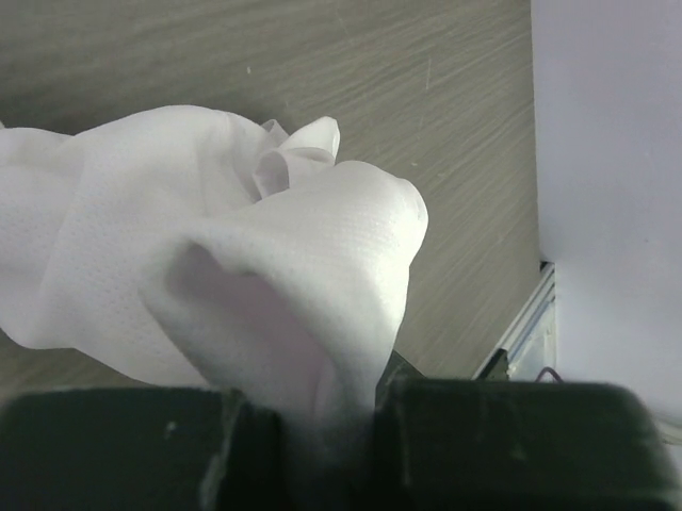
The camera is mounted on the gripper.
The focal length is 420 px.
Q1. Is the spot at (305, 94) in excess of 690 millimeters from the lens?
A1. Nope

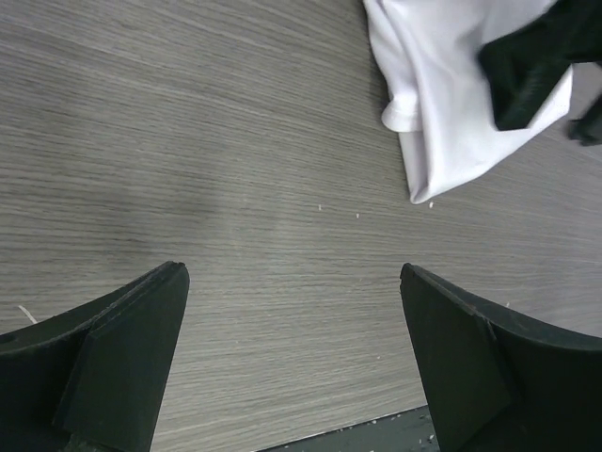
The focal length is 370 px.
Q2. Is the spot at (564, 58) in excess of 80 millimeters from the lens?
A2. Yep

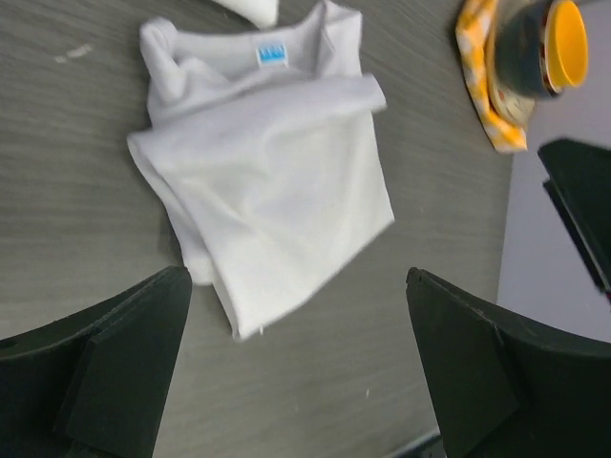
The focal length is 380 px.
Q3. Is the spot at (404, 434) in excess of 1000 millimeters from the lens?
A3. Nope

